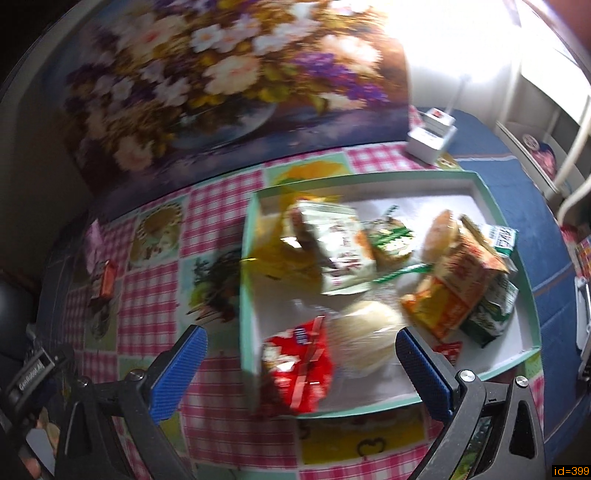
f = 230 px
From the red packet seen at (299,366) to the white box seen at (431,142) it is 31.5 centimetres.
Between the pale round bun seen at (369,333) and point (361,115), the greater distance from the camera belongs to point (361,115).
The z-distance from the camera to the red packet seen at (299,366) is 12.6 centimetres.
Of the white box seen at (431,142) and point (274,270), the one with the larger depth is the white box seen at (431,142).
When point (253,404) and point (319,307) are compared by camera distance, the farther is point (319,307).
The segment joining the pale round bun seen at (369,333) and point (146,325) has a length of 26.2 centimetres.
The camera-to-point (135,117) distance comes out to 22.4 centimetres.
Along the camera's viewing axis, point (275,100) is 24.8 centimetres out.
